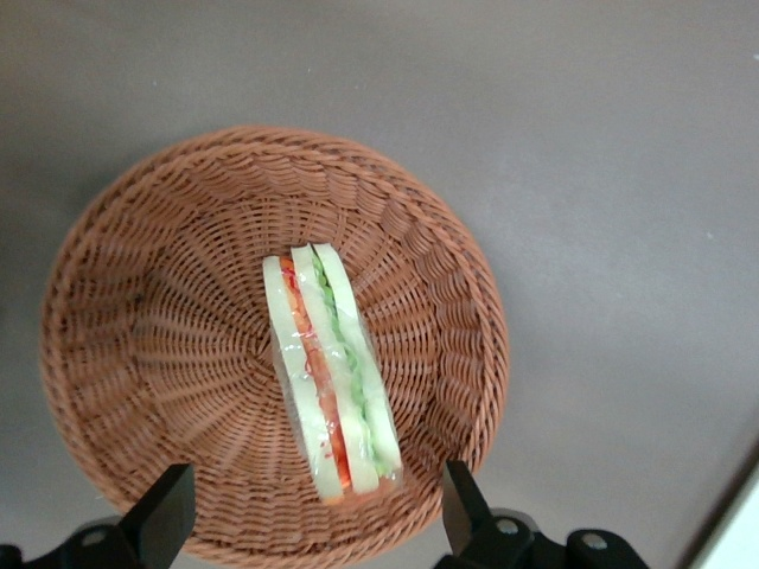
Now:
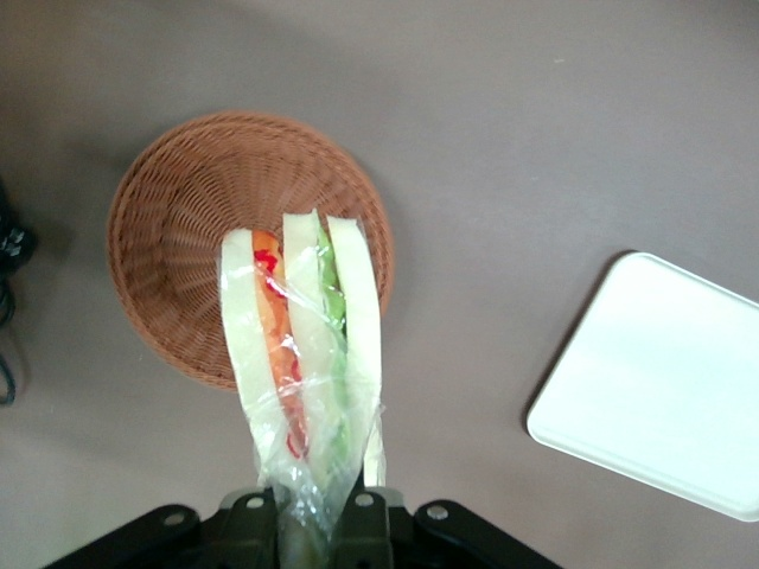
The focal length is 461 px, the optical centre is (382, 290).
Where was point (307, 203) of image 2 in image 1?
[368, 269]
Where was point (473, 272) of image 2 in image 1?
[610, 372]
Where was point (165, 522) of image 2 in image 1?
on the gripper
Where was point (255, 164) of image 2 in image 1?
[286, 210]
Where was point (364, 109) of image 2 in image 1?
[456, 128]
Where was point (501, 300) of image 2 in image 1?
[648, 413]
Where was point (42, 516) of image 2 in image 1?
out of view
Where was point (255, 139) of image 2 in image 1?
[290, 171]
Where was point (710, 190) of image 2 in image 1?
out of view
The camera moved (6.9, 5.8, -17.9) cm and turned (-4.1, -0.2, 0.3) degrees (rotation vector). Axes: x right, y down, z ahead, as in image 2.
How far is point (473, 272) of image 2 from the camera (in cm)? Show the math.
In image 1: (610, 372)
Lens distortion: small
Without the rotation = (610, 372) rotated by (4.1, 0.2, -0.3) degrees = (610, 337)
Shift in x = 610 - 473 = 137 px
Pixels from centre = 610 - 382 = 228 px
Depth = (focal length × move right - pixels from centre × move ahead) / shift = (461 × 6.9 - 228 × (-17.9)) / 137 = (3180.9 - (-4081.2)) / 137 = 7262.1 / 137 = 53.0 cm
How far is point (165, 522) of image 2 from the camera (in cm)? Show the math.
In image 1: it moves with the camera, so can't triangulate
Depth by eye ≈ 10.2 cm
